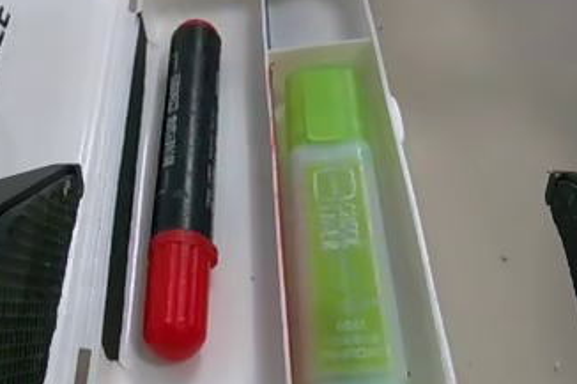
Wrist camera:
Would the red marker at 183,252 be too wide for fingers opened to 2in? Answer in JSON.
Answer: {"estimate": false}
When the red marker at 183,252 is moved to the green marker at 351,353, is the motion up or down in the image? Answer in JSON.
Answer: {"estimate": "down"}
Across the image, toward the red marker at 183,252, which way does the green marker at 351,353 need to go? Left or right? Answer in JSON.
Answer: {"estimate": "left"}
